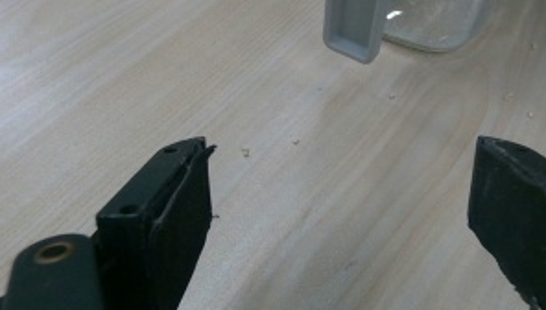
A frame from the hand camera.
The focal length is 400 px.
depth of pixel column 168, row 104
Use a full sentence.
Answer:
Relative to the camera, pixel column 168, row 104 sits at a depth of 6.9 inches.
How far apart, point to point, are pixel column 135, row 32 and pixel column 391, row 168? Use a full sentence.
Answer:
The 3D distance between pixel column 135, row 32 and pixel column 391, row 168 comes to 5.5 inches.
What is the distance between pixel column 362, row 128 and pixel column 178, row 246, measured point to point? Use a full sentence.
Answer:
A string stretched from pixel column 362, row 128 to pixel column 178, row 246 would measure 4.0 inches.
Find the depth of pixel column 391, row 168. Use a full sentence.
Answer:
In this image, the depth of pixel column 391, row 168 is roughly 5.9 inches.
